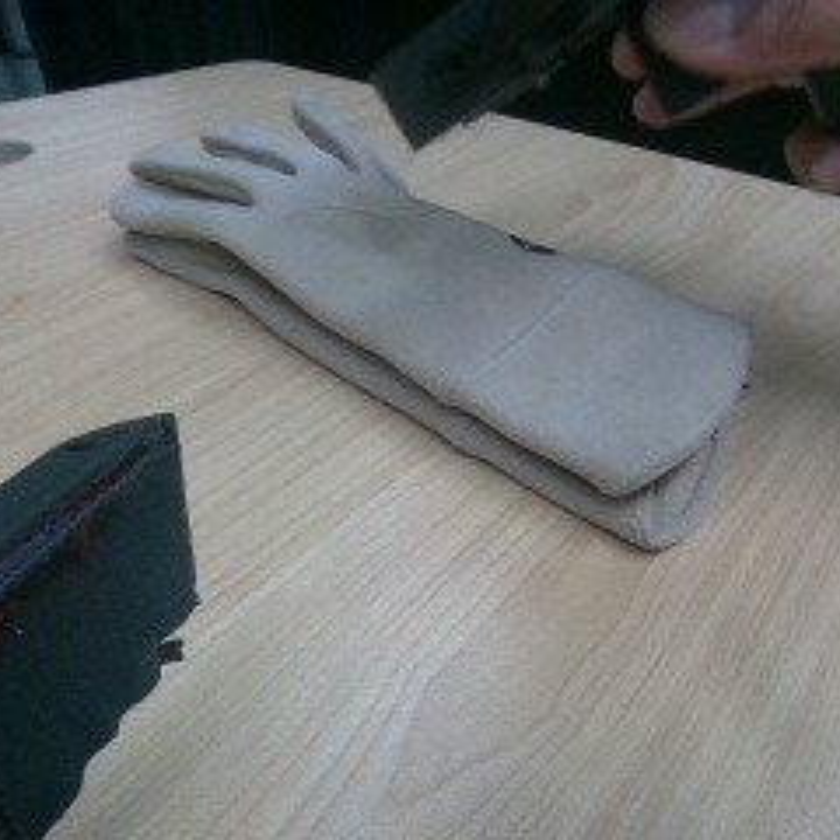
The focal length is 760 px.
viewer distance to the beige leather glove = 7.9 inches
